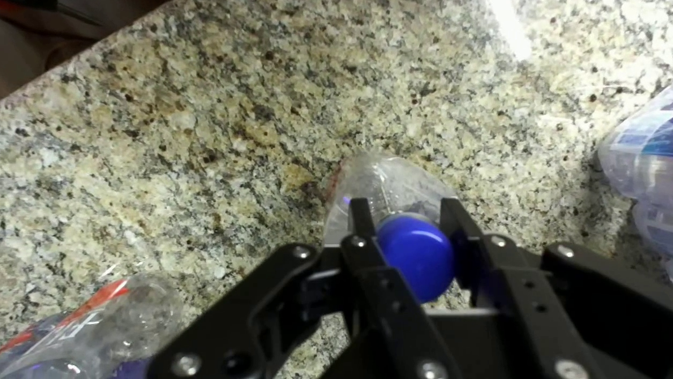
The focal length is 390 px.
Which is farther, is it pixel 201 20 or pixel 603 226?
pixel 603 226

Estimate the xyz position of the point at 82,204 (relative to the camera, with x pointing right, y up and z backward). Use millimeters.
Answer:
(-196, -11, -304)

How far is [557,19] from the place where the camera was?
32.1cm

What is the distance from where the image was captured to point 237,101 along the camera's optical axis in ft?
0.998

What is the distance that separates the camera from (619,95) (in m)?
0.337

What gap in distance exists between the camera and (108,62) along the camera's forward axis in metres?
0.290

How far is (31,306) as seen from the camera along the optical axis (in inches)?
12.33

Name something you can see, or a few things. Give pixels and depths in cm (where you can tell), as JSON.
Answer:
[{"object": "speckled stone counter", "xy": [205, 129], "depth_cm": 30.5}, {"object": "bluish label", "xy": [645, 151], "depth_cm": 29.4}, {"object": "clear water bottle", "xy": [386, 180]}]

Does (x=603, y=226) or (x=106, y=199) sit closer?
(x=106, y=199)

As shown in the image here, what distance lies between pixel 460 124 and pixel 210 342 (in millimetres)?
288

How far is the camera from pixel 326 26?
0.302 metres

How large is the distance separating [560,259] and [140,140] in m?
0.290

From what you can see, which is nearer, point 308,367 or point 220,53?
point 220,53

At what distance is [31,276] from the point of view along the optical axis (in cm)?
30.9

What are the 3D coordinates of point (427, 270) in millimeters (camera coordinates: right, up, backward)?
(33, -29, -141)

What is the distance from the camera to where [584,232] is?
1.163 ft

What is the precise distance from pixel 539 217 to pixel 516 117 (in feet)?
0.300
